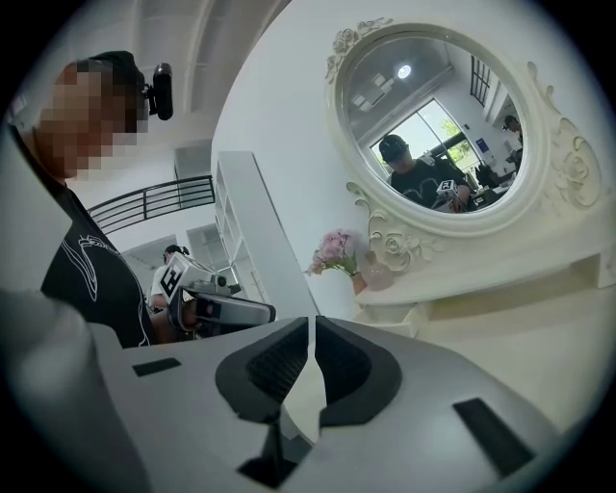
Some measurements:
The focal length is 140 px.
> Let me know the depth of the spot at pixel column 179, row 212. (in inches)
94.3
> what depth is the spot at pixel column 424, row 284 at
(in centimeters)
26.9
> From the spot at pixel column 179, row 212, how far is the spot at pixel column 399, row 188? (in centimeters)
361.1
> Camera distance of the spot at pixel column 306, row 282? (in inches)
34.4
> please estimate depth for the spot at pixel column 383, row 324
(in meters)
0.337
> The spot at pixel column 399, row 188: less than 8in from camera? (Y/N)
N
